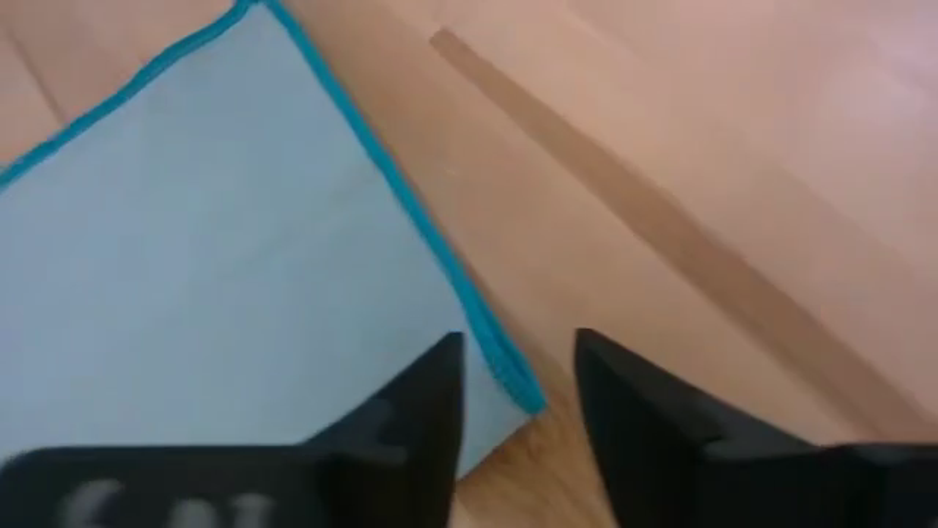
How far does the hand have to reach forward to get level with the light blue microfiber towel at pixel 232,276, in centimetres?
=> 6
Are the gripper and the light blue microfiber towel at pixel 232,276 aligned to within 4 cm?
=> No
